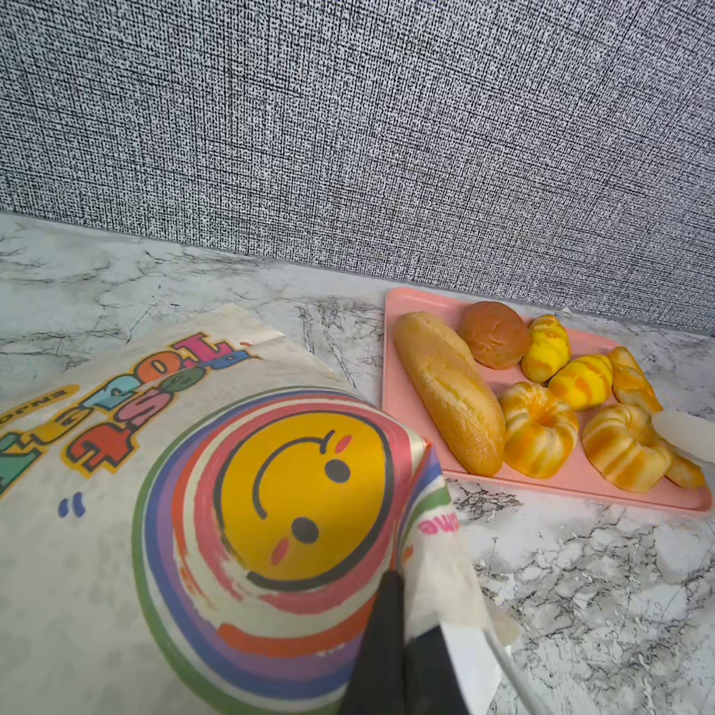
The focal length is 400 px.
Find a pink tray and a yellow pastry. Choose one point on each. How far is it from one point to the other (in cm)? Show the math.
Pink tray: pixel (579, 480), depth: about 41.8 cm
Yellow pastry: pixel (539, 418), depth: about 42.5 cm
Difference in the image plane: about 7.2 cm
Depth difference = 42.5 - 41.8 = 0.7 cm
Distance = sqrt(difference in the image plane^2 + depth difference^2) = sqrt(7.2^2 + 0.7^2) = 7.2 cm
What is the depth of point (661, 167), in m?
0.560
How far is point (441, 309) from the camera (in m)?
0.553
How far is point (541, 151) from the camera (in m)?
0.526
